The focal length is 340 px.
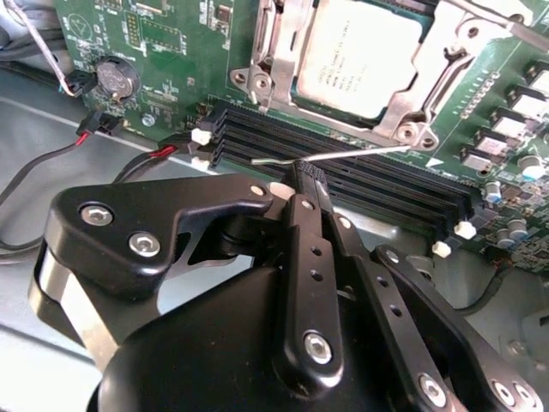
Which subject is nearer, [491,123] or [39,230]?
[491,123]

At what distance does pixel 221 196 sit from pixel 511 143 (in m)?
0.13

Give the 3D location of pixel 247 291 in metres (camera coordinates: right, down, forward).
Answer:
(-0.006, 0.020, 0.079)

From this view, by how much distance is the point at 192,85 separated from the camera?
17.3 cm

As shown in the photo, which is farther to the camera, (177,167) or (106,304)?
(177,167)

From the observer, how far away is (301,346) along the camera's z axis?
0.06 m

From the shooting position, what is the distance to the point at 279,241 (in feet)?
0.34

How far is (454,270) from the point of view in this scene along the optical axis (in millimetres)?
198

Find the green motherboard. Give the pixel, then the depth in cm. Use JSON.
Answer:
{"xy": [164, 51], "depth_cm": 16.3}

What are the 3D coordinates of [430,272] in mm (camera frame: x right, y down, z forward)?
(90, 39, 193)

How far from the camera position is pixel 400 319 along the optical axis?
8.1 centimetres

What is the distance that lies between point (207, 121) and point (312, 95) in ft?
0.17

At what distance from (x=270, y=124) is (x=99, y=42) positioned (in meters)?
0.10

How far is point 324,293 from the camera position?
0.08 meters

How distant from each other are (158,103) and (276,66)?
7.9cm

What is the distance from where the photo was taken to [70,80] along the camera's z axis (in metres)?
0.18

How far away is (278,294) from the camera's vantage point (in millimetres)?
81

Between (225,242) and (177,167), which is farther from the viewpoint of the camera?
(177,167)
